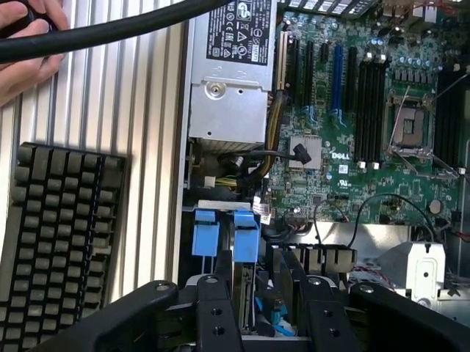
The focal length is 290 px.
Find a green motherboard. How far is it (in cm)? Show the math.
Pixel: (296, 188)
Endpoints: (363, 201), (373, 28)
Apparent span = sqrt((373 - 363)**2 + (201 - 28)**2) = 173 px
True span ~ 24.8 cm
Depth = focal length * true span / apparent span = 290 * 24.8 / 173 = 41.6 cm
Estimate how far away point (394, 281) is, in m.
0.346
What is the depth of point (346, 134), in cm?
40.6
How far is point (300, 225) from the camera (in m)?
0.397
